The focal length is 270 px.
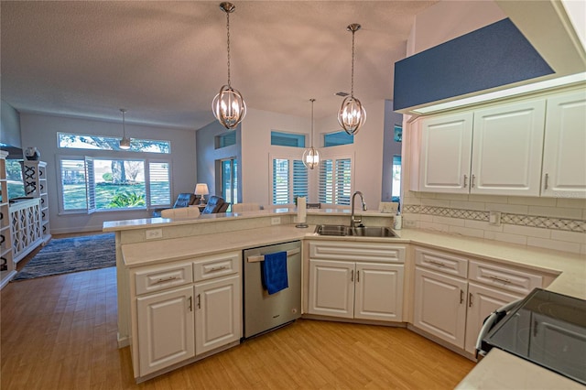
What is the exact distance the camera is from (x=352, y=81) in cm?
400

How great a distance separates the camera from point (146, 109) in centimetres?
607

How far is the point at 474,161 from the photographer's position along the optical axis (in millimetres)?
2336

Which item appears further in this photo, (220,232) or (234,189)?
(234,189)

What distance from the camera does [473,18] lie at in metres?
2.28

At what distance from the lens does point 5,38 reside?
2996 mm

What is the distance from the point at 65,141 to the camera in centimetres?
700

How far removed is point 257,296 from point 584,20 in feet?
8.26

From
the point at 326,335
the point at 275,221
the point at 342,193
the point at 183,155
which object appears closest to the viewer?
the point at 326,335

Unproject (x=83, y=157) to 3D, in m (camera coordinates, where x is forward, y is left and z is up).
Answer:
(7.16, 5.65, 1.00)

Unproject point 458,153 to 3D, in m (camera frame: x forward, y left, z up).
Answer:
(2.44, -1.52, 0.38)

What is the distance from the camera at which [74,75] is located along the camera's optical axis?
4105 millimetres

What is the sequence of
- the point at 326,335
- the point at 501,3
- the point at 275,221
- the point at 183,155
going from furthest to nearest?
the point at 183,155, the point at 275,221, the point at 326,335, the point at 501,3

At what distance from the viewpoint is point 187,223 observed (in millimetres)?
2572

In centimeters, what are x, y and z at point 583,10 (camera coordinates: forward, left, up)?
(100, -110, 70)

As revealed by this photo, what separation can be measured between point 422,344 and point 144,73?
495 cm

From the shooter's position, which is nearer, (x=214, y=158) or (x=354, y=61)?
(x=354, y=61)

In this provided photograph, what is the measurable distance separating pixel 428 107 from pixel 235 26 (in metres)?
2.13

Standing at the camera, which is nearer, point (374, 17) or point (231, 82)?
point (374, 17)

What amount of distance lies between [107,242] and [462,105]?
7000mm

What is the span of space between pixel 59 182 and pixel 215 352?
7402 mm

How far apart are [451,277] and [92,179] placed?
8706mm

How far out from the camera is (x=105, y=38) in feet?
9.99
